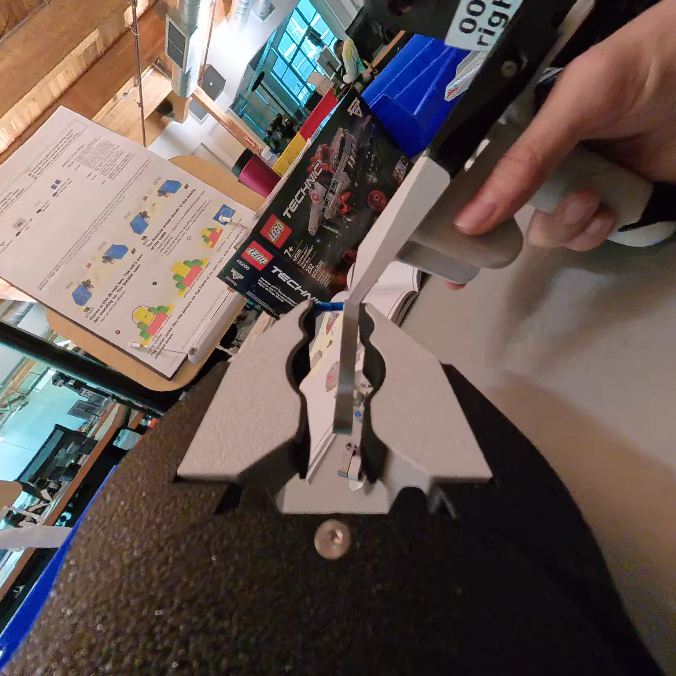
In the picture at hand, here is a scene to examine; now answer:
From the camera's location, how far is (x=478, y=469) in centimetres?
6.5

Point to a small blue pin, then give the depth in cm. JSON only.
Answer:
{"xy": [326, 306], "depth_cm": 14.6}

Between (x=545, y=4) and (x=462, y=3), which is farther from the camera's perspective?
(x=462, y=3)

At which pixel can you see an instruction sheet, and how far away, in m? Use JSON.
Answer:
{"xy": [109, 232], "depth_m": 0.443}

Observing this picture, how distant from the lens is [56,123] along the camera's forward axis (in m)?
0.49

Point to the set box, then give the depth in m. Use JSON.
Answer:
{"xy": [326, 213], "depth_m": 0.389}

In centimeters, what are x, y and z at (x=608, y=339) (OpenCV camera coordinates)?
(13.2, 0.1, 14.6)

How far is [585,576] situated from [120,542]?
0.263 feet

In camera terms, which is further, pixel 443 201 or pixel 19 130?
pixel 19 130

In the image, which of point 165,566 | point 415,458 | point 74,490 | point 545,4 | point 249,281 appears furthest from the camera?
point 74,490

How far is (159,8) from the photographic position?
4.26 metres

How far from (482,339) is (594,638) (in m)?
0.17

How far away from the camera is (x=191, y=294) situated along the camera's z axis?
0.44 meters

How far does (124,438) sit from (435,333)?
264.1 centimetres

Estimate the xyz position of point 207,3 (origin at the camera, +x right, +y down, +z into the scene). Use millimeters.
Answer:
(-1729, -4426, 3861)

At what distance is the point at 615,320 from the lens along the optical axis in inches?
5.81

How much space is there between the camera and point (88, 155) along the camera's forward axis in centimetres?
47.0

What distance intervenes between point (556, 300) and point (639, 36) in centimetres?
11.3

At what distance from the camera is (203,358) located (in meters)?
0.43

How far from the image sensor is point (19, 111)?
3465 millimetres
